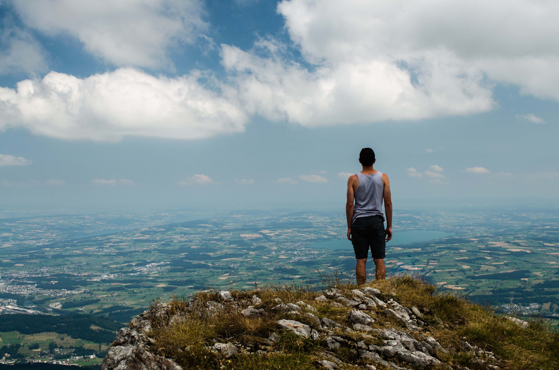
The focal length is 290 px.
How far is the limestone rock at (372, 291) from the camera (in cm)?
637.1
